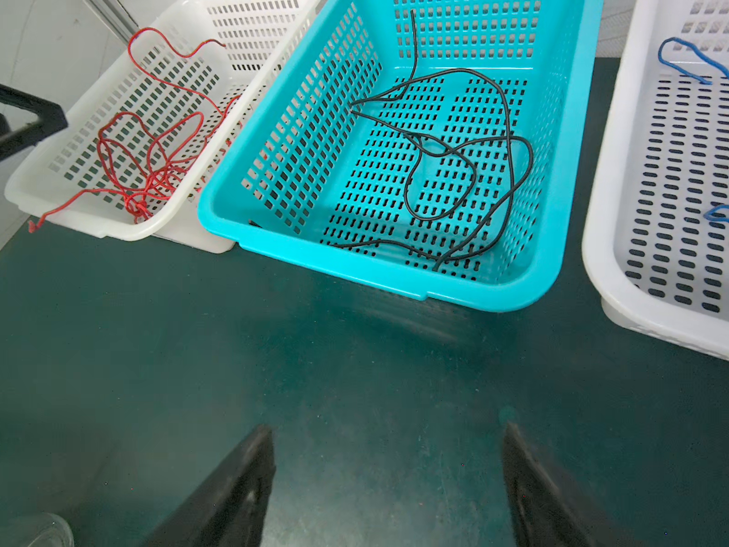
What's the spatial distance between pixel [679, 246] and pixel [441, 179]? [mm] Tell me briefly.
The direct distance between pixel [679, 246] and pixel [441, 179] works out to 203 millimetres.
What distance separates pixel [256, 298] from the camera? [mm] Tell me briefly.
Pixel [256, 298] is at a depth of 331 millimetres.
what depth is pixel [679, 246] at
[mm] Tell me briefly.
From the lens, pixel [679, 246] is about 219 millimetres away.
